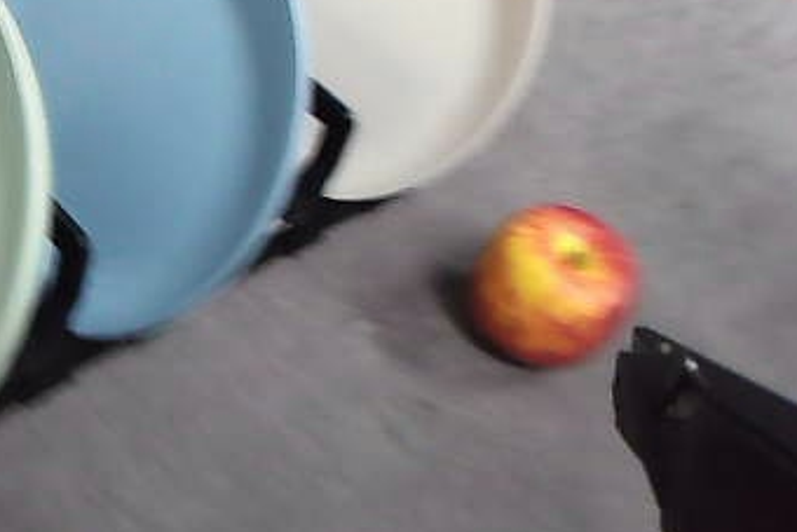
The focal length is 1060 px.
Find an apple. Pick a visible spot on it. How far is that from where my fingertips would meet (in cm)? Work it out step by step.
Where the fingertips would meet: pixel (265, 368), depth ≈ 13.3 cm
Apple: pixel (559, 275), depth ≈ 47.5 cm
Ahead = object depth − fingertip depth = 47.5 − 13.3 = 34.2 cm
Right of the fingertips ≈ 13.1 cm
Down from the fingertips ≈ 2.7 cm
Distance = √(ahead² + right² + down²) = √(34.2² + 13.1² + 2.7²) = 36.7 cm
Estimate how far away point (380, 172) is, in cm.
52.5
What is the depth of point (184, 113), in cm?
43.1
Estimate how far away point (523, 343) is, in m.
0.487
